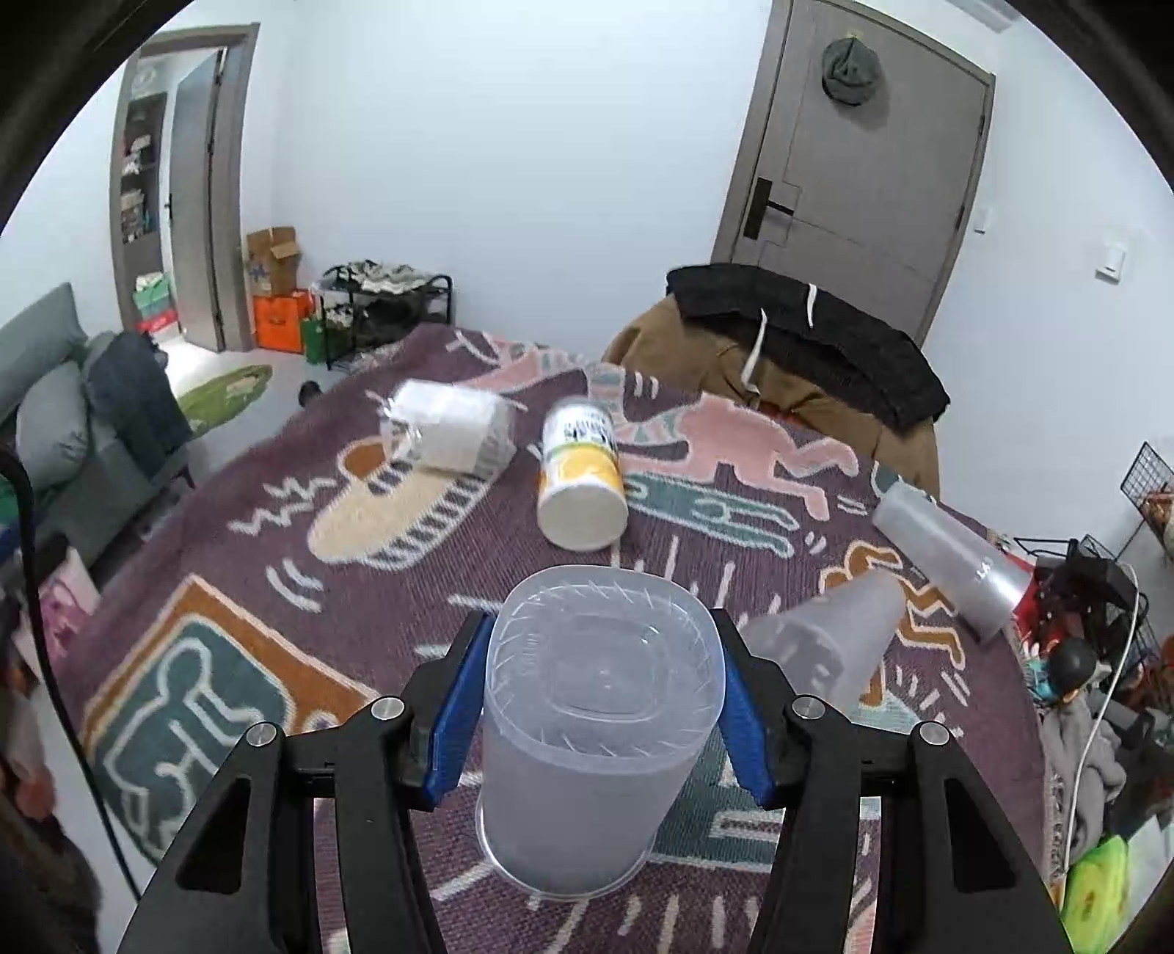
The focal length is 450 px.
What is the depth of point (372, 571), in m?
0.28
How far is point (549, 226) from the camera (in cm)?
151.1
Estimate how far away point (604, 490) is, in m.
0.30
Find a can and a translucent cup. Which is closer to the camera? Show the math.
Can: pixel (579, 478), depth ≈ 30.0 cm
Translucent cup: pixel (599, 726), depth ≈ 8.2 cm
Depths: 8.2 < 30.0
Closer to the camera: translucent cup
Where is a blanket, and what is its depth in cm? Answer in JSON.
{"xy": [219, 529], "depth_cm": 26.4}
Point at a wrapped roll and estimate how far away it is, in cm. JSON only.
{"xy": [450, 428], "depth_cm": 34.1}
